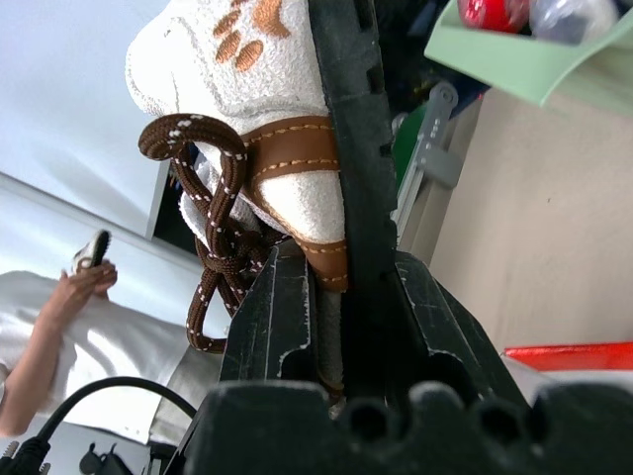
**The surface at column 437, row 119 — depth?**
53.7 cm

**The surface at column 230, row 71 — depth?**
7.6 cm

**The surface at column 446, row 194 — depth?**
53.1 cm

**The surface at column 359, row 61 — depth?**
7.2 cm

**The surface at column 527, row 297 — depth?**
32.8 cm

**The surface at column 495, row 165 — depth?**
45.8 cm

